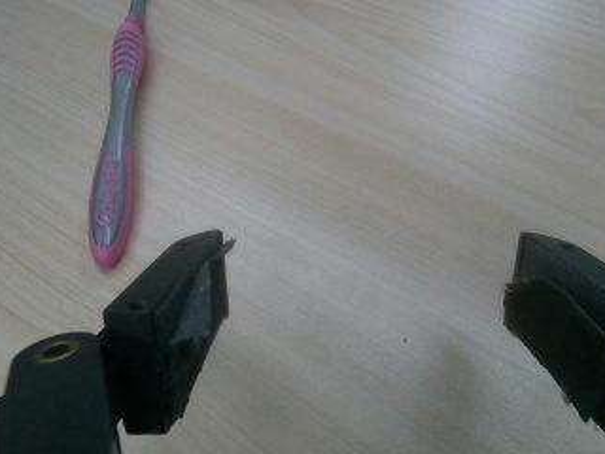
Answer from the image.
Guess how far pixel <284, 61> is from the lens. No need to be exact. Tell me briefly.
7 inches, roughly.
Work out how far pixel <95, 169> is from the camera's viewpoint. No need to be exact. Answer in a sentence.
Its depth is about 6 inches.
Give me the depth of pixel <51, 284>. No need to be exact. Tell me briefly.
Somewhere near 6 inches.
